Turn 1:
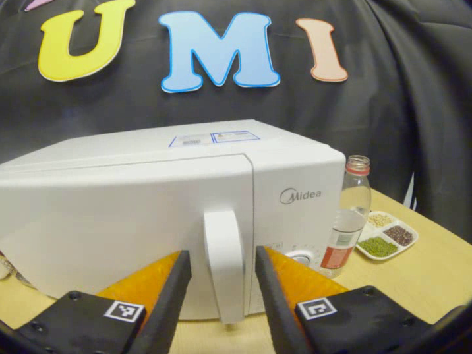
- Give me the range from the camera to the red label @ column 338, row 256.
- about 282 mm
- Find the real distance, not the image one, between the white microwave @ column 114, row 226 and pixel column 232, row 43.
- about 649 mm
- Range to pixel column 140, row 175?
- about 126 mm
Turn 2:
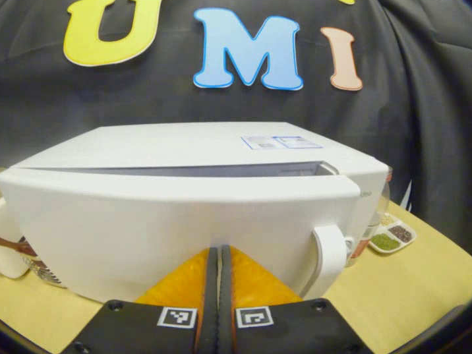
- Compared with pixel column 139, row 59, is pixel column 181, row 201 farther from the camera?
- no
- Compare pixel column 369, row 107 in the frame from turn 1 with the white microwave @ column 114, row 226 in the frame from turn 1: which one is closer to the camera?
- the white microwave @ column 114, row 226 in the frame from turn 1
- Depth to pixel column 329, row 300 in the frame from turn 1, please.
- about 73 mm
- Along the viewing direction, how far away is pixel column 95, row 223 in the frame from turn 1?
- about 131 mm
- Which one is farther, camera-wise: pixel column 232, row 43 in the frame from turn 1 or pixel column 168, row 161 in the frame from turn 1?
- pixel column 232, row 43 in the frame from turn 1
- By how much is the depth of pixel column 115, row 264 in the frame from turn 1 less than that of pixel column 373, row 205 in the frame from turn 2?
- 57 mm
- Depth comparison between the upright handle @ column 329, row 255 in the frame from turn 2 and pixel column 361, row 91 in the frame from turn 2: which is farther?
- pixel column 361, row 91 in the frame from turn 2
